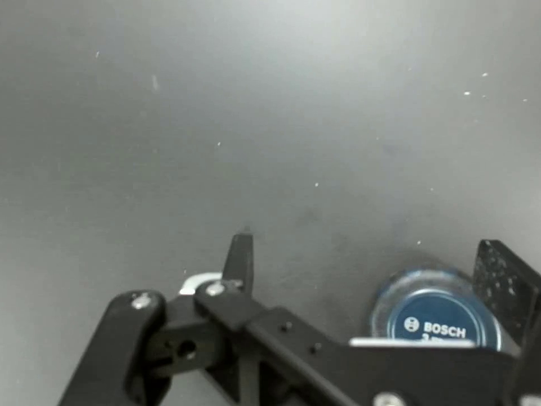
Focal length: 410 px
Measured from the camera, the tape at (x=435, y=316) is 18.7 cm away.
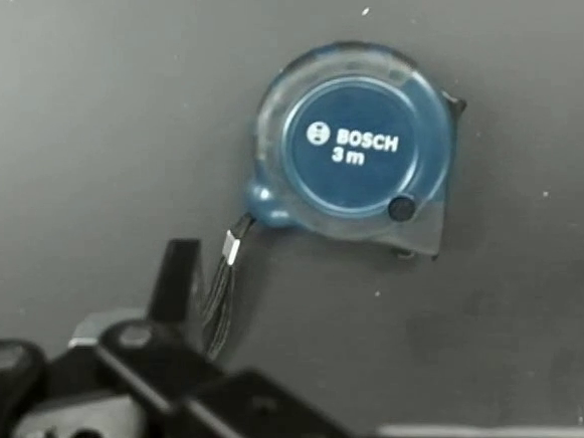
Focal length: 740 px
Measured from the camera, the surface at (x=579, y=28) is 24.1 cm away.
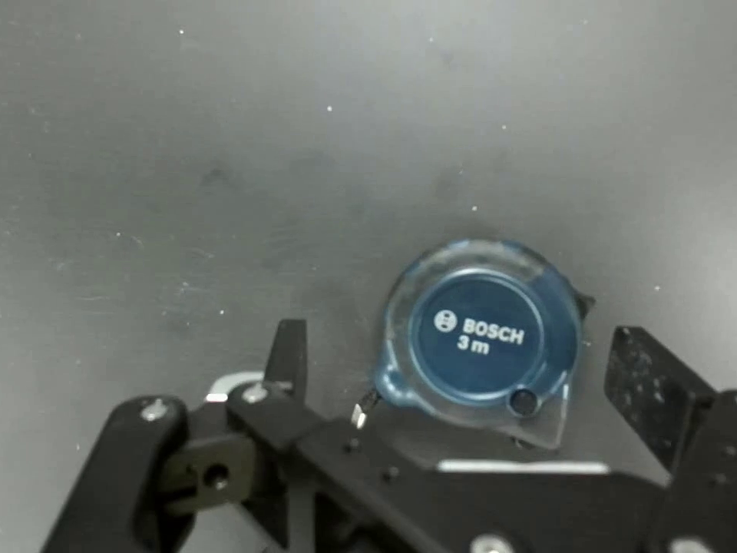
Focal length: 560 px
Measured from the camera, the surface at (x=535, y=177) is 20.0 cm away.
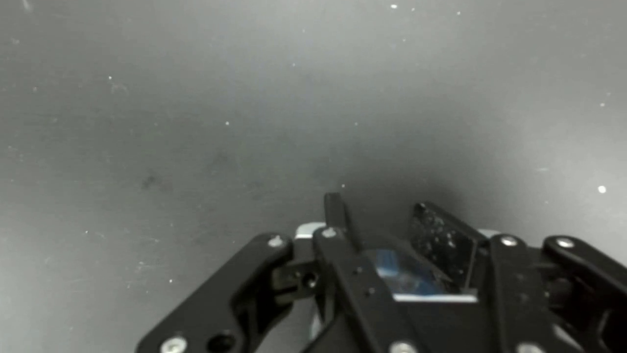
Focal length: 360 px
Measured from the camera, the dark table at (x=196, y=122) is 18.4 cm away.
